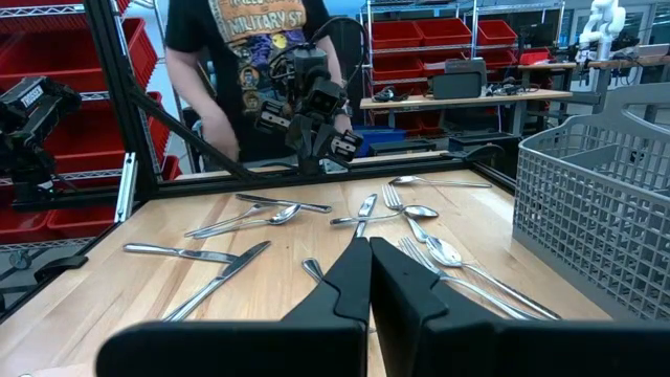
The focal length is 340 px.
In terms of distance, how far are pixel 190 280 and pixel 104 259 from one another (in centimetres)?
17.2

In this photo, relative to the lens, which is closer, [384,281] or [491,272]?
[384,281]

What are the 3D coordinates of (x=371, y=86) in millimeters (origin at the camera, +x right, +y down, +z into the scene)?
(383, -1135, 3722)

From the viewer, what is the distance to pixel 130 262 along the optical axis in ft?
1.562

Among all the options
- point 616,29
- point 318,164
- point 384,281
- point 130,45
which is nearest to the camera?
point 384,281

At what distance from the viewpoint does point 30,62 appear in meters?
1.530

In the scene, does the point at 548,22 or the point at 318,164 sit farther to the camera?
the point at 548,22

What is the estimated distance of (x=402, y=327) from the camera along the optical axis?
0.221 ft

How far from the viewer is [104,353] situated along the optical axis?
34 mm

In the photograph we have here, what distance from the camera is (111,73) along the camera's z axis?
0.643 meters

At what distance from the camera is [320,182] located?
77.1 cm

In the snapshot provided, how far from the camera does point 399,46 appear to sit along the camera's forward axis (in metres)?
3.655

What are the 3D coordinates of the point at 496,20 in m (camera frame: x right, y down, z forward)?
(2.129, -2.240, 4.430)

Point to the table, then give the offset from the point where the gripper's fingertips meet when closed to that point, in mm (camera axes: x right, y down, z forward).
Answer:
[333, 243], offset (-15, 60, 378)

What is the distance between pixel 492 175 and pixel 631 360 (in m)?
0.718

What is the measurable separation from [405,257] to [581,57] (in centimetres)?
398.9

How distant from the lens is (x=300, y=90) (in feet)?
1.972

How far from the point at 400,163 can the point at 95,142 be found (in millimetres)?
1520
